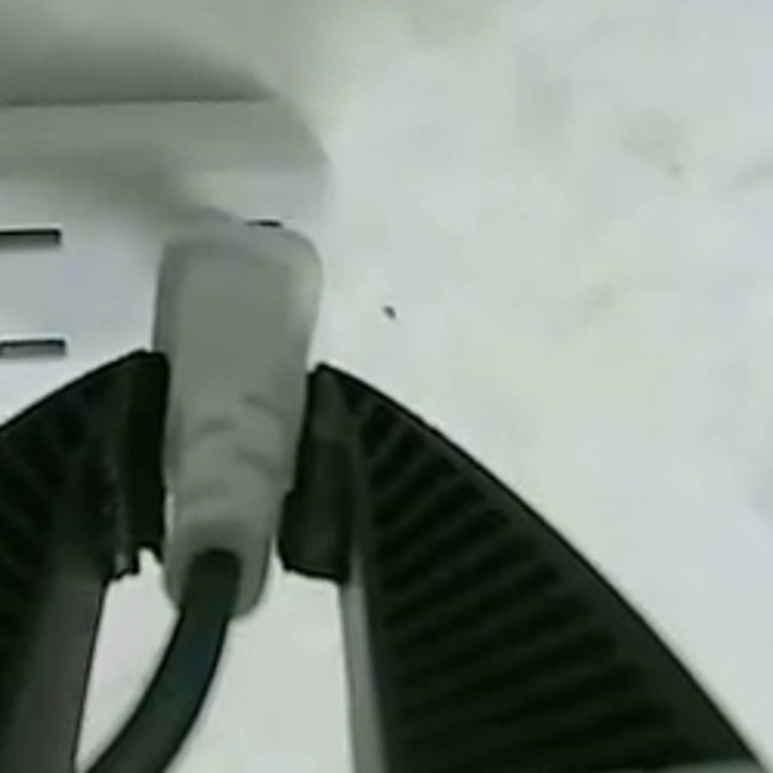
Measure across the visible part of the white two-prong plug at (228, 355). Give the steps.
Real size ≈ 2.9 cm
Endpoints: (201, 555), (247, 225)
Size in the image = √((247 - 201)² + (555 - 225)²) = 333 px
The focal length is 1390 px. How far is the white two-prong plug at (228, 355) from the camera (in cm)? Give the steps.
Distance from the camera = focal length × real size / size in the image = 1390 × 2.9 / 333 = 12.1 cm
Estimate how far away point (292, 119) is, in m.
0.154
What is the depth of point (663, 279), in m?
0.167
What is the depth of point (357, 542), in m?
0.109
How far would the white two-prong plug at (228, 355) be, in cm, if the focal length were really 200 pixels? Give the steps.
Distance from the camera = focal length × real size / size in the image = 200 × 2.9 / 333 = 1.7 cm
